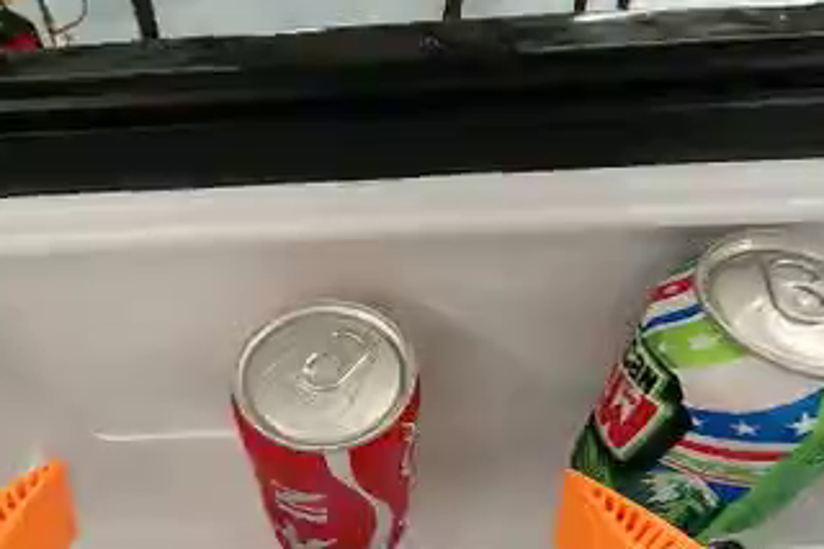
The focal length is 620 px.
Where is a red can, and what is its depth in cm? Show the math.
Location: (328, 387)
Edge pixels: (240, 430), (415, 430)
Size in pixels = 415 - 240 = 175 px
Real size ≈ 5.0 cm
Depth = focal length * real size / size in pixels = 620 * 5.0 / 175 = 17.7 cm
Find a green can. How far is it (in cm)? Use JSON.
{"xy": [768, 354], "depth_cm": 15.2}
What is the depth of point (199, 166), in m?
0.163
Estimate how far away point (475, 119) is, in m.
0.153
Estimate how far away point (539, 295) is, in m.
0.203
